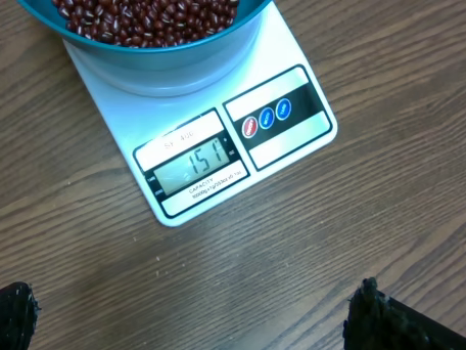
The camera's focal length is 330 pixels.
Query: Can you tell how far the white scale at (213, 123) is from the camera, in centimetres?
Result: roughly 23.7 centimetres
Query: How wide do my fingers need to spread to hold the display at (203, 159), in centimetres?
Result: roughly 2.0 centimetres
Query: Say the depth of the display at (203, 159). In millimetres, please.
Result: roughly 238 millimetres
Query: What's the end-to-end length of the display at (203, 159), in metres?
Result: roughly 0.052 metres
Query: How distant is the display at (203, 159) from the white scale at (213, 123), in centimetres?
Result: roughly 2.6 centimetres
